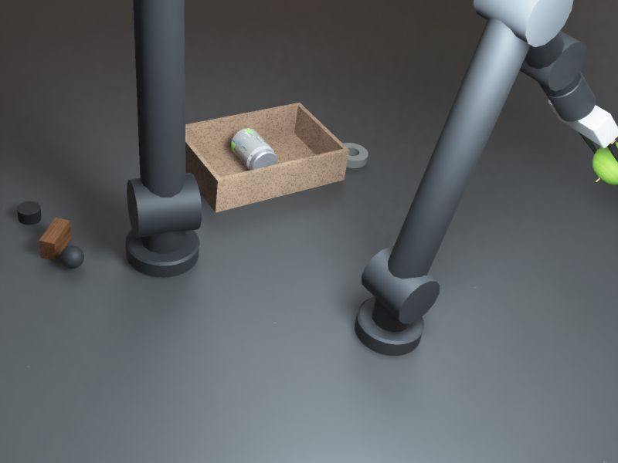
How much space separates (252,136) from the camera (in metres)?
1.675

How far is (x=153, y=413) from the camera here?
1186 millimetres

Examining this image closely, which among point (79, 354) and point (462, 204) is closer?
point (79, 354)

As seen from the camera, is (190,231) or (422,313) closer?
(422,313)

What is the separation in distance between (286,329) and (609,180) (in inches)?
26.30

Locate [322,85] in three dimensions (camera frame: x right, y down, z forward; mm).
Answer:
(34, -363, 2024)

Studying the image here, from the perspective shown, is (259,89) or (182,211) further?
(259,89)

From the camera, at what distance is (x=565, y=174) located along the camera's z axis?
1847 mm

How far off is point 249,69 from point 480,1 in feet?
3.407

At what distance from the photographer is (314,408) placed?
48.54 inches

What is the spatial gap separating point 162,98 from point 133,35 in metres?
0.917

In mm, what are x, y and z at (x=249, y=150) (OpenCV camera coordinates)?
(-120, -165, 1652)

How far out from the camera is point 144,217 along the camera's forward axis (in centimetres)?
133.1

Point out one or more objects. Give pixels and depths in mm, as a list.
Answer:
- block (55, 239): 1393 mm
- jar (252, 150): 1648 mm

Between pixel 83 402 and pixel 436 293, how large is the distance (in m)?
0.563

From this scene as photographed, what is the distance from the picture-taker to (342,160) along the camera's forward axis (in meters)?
1.675

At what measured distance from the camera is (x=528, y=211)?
171.6 centimetres

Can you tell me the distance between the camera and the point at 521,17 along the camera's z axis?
102.5 centimetres
